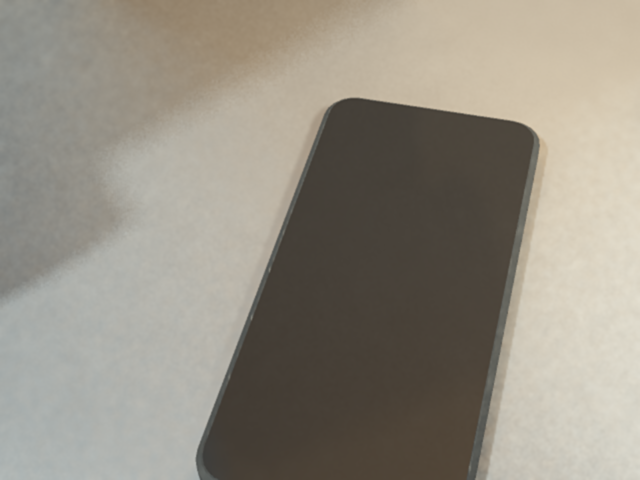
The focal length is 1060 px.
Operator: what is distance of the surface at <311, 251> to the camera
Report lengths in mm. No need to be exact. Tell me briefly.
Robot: Depth: 314 mm.
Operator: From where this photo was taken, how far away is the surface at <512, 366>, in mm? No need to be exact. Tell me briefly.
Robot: 295 mm or so.
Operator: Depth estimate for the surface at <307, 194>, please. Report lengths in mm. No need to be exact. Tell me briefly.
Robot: It's roughly 328 mm from the lens.
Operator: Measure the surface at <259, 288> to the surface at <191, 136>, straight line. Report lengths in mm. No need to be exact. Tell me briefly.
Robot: About 75 mm, straight-line.
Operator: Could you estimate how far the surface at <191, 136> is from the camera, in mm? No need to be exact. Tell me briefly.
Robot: Somewhere near 358 mm.
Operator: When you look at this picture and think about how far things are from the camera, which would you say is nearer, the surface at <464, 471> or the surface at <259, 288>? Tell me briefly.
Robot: It's the surface at <464, 471>.
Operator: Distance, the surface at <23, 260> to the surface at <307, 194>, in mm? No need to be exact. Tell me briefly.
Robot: They're about 90 mm apart.
